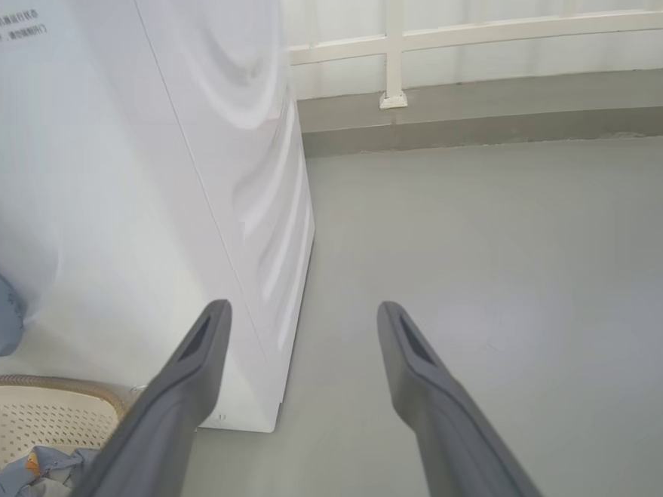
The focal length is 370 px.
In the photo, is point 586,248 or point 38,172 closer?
point 38,172

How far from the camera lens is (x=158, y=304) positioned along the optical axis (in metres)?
0.285

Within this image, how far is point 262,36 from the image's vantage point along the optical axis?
1.475 feet

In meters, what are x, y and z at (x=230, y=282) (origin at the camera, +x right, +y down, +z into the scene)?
(-0.092, 0.031, 0.325)

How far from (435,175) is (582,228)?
335 mm

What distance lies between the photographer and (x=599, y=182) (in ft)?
2.724

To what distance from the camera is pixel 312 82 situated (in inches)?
46.05

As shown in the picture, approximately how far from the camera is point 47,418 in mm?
422

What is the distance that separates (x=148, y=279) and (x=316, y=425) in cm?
31.1

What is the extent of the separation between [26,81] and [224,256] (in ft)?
0.578

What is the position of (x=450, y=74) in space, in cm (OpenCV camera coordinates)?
(33.9, -49.8, 114.0)

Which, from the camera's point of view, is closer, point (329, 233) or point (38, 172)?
point (38, 172)

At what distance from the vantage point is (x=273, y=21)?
1.655ft

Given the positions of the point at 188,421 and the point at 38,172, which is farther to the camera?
the point at 38,172

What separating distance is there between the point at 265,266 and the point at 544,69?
3.547ft

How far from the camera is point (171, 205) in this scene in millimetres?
234

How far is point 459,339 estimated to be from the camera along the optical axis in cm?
55.2

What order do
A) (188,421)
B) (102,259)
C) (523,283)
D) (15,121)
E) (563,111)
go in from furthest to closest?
(563,111) > (523,283) > (102,259) > (15,121) > (188,421)

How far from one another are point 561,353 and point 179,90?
0.551 metres

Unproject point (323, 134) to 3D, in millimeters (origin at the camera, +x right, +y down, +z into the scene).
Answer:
(-24, -311, 1049)

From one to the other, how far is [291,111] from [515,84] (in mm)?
813

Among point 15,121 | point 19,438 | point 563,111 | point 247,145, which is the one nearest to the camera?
point 15,121

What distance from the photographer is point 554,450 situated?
1.355ft
